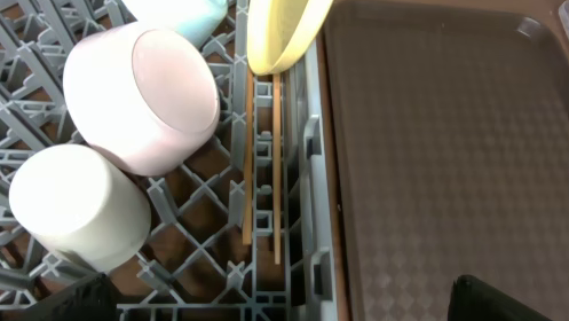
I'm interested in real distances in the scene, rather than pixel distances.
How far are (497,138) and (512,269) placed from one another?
14.2cm

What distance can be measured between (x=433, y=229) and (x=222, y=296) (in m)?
0.203

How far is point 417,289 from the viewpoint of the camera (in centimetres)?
32.7

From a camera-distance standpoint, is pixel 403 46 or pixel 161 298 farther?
pixel 403 46

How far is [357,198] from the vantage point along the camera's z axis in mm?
355

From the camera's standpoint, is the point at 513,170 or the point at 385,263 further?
the point at 513,170

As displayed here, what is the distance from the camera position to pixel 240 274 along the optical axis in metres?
0.295

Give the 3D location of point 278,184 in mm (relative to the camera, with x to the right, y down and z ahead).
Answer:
(-5, 21, 328)

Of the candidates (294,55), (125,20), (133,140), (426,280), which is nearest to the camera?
(133,140)

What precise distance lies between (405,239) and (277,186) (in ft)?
0.426

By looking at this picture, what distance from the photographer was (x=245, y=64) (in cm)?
29.1

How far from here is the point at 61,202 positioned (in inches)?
8.34

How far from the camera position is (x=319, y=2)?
9.92 inches

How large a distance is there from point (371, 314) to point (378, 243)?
0.202ft

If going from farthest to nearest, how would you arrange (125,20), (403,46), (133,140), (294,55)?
1. (403,46)
2. (125,20)
3. (294,55)
4. (133,140)

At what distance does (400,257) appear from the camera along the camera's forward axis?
13.29 inches

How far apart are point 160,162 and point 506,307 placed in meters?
0.236

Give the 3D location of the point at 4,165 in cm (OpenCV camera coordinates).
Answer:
(-23.9, 0.4, 30.9)

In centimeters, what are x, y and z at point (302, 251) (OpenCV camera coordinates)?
(1.4, 7.1, 28.8)

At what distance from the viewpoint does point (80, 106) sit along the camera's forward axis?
0.238 m

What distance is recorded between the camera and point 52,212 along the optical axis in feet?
0.686

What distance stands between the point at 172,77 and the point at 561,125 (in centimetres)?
43.0

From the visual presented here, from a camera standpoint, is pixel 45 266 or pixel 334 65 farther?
pixel 334 65
